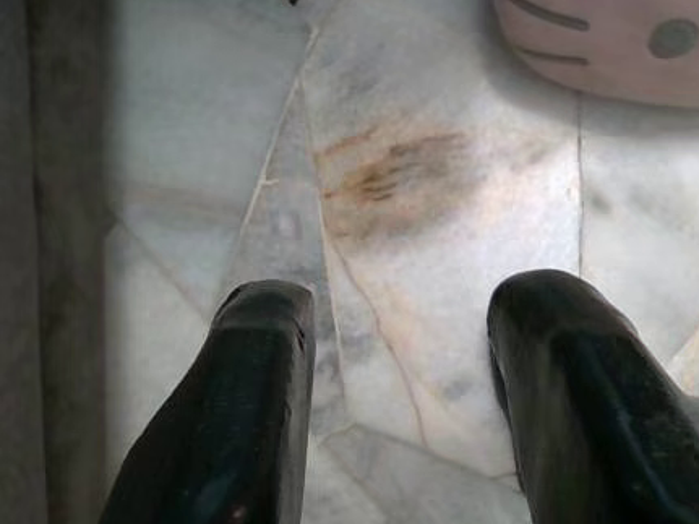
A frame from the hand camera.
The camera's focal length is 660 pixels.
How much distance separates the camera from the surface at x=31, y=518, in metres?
0.404 m.
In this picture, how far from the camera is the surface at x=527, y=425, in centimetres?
8.6 cm.
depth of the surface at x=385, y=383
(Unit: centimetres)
63.6 cm.
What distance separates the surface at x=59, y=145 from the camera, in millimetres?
508 mm.
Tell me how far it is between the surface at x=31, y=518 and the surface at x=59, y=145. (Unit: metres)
0.269 m.
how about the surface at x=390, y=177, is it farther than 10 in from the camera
Yes.
